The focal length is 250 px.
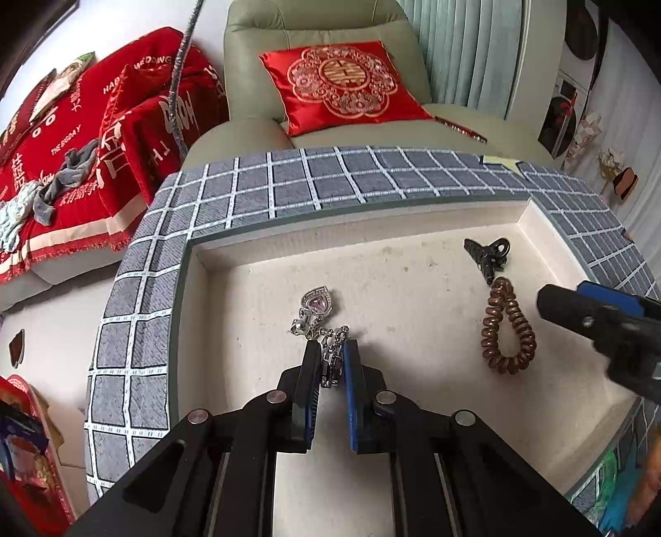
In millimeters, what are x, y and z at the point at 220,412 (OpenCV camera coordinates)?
(-60, 70, 114)

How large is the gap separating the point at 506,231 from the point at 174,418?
277 millimetres

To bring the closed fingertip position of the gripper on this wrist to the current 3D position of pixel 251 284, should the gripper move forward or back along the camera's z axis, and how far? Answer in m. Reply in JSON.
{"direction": "forward", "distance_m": 0.031}

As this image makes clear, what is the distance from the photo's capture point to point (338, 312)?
149mm

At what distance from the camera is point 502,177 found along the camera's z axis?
10.14 inches

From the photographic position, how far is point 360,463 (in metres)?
0.100

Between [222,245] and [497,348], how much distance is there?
0.596 feet

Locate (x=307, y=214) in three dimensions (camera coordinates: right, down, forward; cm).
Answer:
(-1.7, -4.3, 15.7)

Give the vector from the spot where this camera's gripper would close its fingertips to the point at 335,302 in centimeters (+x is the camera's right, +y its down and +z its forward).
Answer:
(0.1, -2.3, 2.2)

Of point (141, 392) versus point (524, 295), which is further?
point (524, 295)

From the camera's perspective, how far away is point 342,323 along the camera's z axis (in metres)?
0.145

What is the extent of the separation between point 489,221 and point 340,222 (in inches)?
5.42

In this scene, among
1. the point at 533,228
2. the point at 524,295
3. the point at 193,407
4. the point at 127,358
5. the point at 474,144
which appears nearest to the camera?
the point at 193,407

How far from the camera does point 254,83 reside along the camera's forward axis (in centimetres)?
60.8

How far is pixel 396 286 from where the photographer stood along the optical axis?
15.8cm

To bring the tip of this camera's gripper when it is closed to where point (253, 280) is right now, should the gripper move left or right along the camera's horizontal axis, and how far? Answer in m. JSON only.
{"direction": "left", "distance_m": 0.053}

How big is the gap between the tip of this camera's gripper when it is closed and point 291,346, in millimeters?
24

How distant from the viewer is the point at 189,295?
5.23 inches

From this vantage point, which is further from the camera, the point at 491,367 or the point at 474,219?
the point at 474,219

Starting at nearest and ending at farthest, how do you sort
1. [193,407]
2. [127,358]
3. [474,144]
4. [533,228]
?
[193,407], [127,358], [533,228], [474,144]

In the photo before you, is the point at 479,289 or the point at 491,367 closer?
the point at 491,367

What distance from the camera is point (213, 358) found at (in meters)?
0.132

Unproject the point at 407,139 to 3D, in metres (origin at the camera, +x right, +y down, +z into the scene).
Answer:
(0.170, -0.328, 0.499)

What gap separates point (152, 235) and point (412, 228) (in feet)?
0.760

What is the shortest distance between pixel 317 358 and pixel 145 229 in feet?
0.730

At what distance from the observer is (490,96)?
60.9 centimetres

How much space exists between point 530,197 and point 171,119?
66.0 cm
